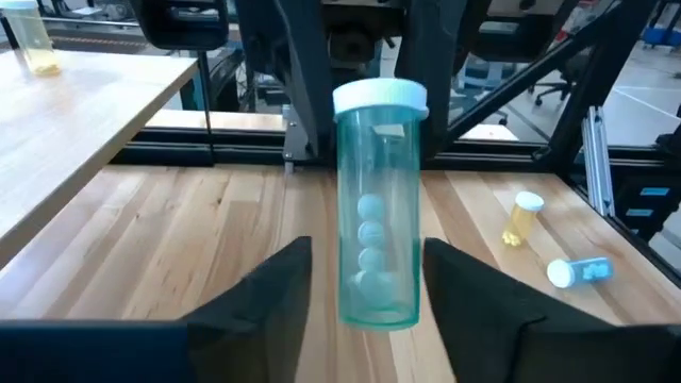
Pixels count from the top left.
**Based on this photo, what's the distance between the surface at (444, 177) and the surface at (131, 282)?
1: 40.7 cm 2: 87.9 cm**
1

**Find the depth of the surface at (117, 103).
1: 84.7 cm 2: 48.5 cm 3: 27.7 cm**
3

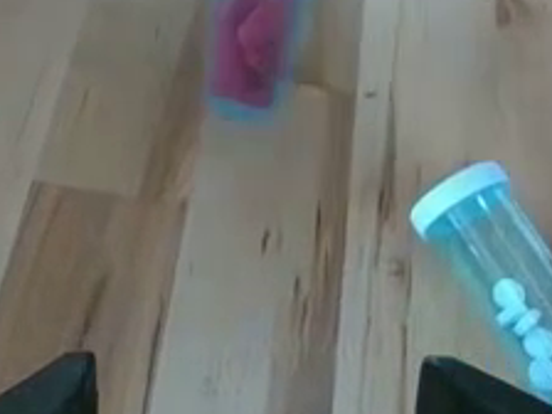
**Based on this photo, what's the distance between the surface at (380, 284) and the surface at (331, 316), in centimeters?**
1.7 cm

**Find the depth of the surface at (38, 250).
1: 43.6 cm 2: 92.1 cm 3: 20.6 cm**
3

